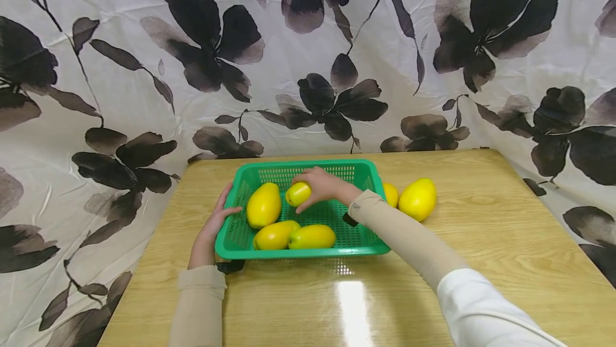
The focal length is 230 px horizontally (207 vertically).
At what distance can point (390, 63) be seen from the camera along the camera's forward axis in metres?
0.497

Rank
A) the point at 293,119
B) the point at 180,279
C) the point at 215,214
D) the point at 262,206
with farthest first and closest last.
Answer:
the point at 293,119, the point at 262,206, the point at 215,214, the point at 180,279

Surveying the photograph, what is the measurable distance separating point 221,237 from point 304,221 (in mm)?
202

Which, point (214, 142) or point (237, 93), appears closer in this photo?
point (237, 93)

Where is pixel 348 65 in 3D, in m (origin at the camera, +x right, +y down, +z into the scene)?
(0.075, -0.273, 0.539)

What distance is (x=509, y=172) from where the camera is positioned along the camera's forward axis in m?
0.676

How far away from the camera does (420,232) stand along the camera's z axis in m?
0.341

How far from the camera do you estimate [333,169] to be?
2.119 feet

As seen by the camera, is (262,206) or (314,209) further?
(314,209)

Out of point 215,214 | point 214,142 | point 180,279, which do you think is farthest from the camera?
point 214,142

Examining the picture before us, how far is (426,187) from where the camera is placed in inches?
22.50

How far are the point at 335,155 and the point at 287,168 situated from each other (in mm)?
204

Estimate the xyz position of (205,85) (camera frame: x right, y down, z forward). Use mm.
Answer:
(-278, -241, 588)

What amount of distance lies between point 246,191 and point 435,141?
0.582 metres

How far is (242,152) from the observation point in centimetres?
75.9

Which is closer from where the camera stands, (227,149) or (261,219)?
(261,219)

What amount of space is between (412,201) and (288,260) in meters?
0.324

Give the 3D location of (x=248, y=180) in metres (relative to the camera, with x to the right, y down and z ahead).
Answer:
(-0.173, 0.022, 0.596)

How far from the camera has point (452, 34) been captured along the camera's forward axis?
50.2cm

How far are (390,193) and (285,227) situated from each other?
267mm

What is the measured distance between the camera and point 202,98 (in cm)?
61.2

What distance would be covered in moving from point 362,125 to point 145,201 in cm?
60.1

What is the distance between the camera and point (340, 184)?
0.465 meters
